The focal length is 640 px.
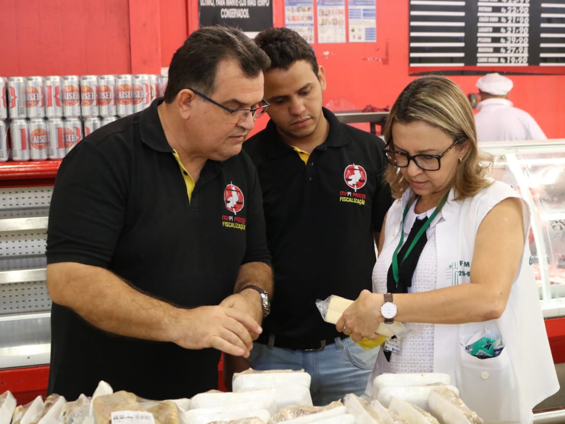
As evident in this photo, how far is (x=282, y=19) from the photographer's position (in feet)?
19.3

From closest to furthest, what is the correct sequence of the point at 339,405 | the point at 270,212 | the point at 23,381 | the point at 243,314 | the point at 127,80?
1. the point at 339,405
2. the point at 243,314
3. the point at 270,212
4. the point at 23,381
5. the point at 127,80

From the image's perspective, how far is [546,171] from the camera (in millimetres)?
3585

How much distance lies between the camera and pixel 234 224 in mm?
2216

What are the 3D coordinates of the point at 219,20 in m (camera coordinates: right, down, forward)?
(-0.57, -1.72, 5.71)

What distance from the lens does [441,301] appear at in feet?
6.05

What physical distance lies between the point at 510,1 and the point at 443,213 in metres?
5.36

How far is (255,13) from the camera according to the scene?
19.0 feet

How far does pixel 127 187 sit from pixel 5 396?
2.44 ft

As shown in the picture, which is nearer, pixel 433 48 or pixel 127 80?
pixel 127 80

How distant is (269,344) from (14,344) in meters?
1.47

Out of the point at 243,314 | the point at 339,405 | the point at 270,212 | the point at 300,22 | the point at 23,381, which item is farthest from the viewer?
the point at 300,22

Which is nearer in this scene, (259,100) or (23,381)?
(259,100)

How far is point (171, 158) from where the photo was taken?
6.93 ft

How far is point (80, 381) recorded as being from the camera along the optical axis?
2.08 metres

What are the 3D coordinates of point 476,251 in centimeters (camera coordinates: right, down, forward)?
(58, 12, 191)

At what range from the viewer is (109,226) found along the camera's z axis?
194 centimetres

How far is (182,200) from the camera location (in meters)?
2.09

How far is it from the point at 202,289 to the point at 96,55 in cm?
327

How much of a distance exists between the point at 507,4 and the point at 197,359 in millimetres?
5740

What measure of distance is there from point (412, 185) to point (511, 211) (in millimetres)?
337

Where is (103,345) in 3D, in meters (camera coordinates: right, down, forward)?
(-0.58, 0.43, 2.07)
